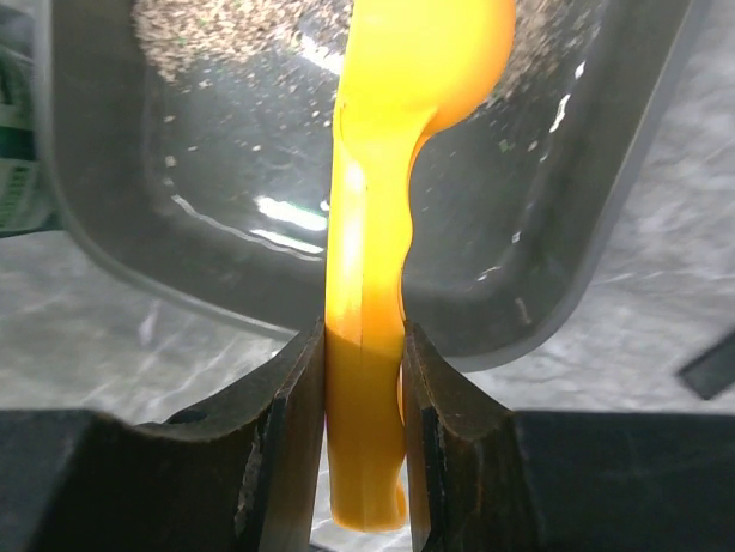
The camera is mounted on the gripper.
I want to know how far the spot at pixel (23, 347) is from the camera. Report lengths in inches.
Looks like 12.9 in.
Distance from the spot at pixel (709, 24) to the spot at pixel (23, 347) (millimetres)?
Approximately 448 mm.
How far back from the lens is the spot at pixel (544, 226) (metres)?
Roughly 0.239 m.
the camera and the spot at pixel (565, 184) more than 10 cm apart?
yes
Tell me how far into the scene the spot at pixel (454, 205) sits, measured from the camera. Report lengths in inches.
I'd say 10.1 in.
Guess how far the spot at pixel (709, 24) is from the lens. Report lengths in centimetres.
About 21.8 cm from the camera.
